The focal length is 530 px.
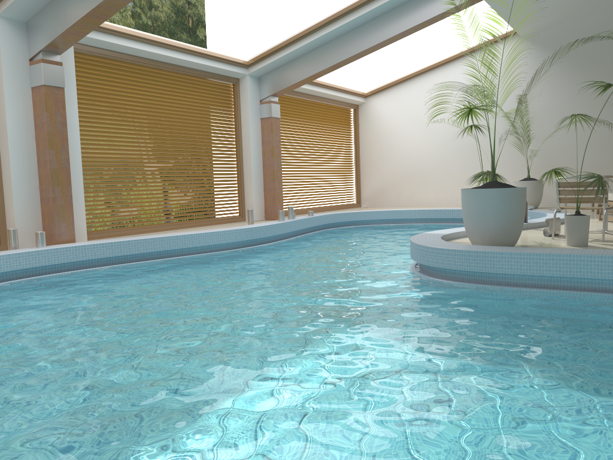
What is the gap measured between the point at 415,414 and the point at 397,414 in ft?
0.25

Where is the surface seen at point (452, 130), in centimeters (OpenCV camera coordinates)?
(388, -265, 1413)

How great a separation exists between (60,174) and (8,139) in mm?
758

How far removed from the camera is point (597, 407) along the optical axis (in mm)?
2317

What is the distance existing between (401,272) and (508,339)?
8.55ft

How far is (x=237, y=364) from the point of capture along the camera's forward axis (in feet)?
10.00

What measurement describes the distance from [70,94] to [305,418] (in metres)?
6.95

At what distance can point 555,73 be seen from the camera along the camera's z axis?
12659 mm

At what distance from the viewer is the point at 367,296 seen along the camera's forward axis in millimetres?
4713

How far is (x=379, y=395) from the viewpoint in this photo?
254cm

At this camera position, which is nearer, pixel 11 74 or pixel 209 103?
pixel 11 74

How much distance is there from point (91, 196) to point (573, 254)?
23.0 ft

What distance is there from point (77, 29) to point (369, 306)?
5235 millimetres

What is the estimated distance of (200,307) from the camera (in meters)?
4.53

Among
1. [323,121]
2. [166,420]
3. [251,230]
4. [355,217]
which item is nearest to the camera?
[166,420]

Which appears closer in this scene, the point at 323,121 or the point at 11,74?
the point at 11,74

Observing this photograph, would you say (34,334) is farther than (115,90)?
No

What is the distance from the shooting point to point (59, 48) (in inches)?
279

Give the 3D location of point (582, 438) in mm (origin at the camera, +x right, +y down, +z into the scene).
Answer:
(1064, 805, 2049)

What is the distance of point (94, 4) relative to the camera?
6326 mm

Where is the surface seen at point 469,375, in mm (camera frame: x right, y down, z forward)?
(845, 752, 2751)

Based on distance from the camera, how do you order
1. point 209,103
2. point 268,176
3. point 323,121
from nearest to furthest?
point 209,103 → point 268,176 → point 323,121

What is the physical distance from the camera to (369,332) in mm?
3606
